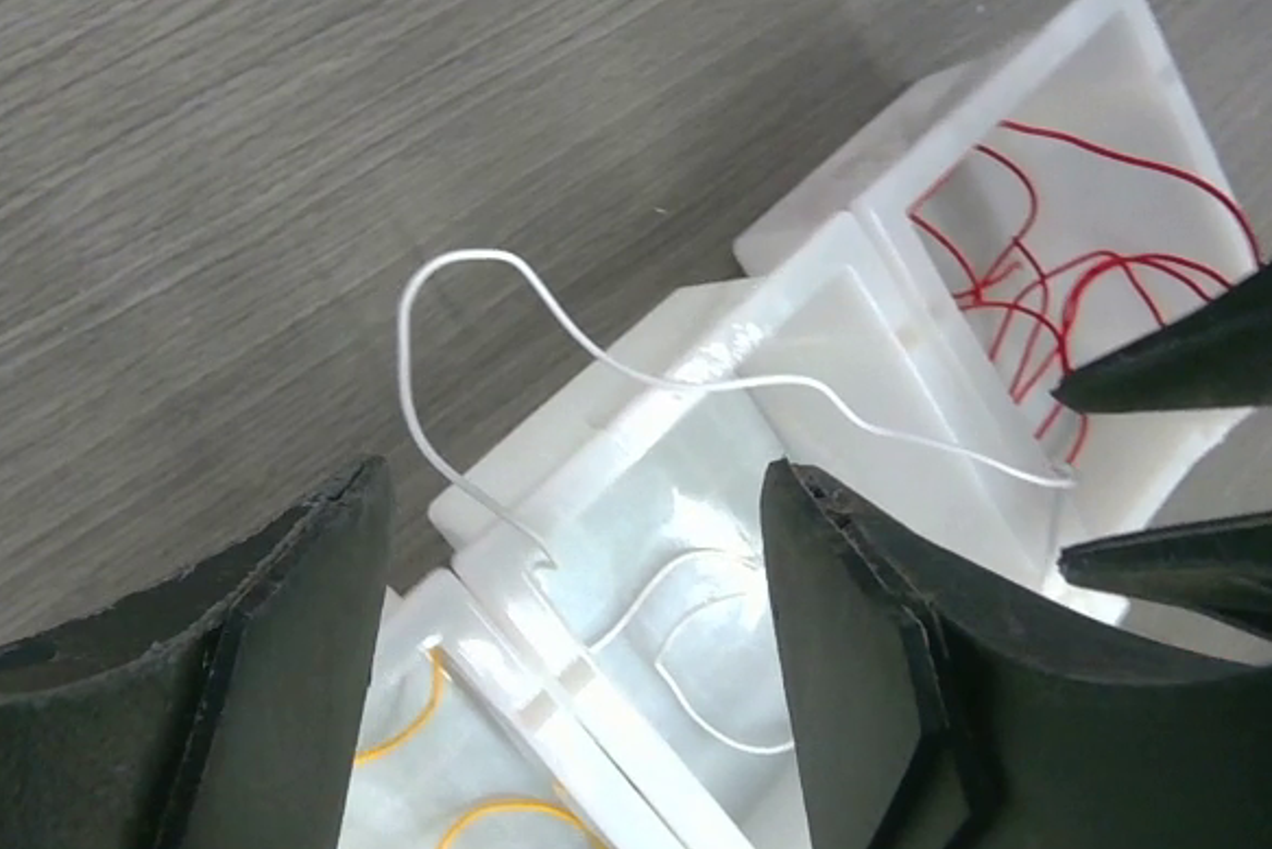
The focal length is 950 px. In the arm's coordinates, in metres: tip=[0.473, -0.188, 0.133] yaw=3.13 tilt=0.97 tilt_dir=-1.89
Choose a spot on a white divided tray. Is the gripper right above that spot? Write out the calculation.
White divided tray: pixel (476, 760)
Spot straight below the gripper: (420, 442)
Offset right in the image ~ 0.017 m
Offset up in the image ~ -0.088 m
Image right, in the arm's axes = (cos(yaw), sin(yaw)) = (cos(3.13), sin(3.13)) = (-1.000, 0.012)
Image up, in the arm's axes = (-sin(yaw), cos(yaw)) = (-0.012, -1.000)
Move = offset right * image right + offset up * image up = 0.017 * (-1.000, 0.012) + (-0.088) * (-0.012, -1.000) = (-0.016, 0.088) m
Goal = tip + move = (0.473, -0.188) + (-0.016, 0.088) = (0.457, -0.100) m
Length of the move = sqrt((-0.016)**2 + 0.088**2) = 0.089 m
Lined up (within 0.02 m)? 0.089 >= 0.02, so no
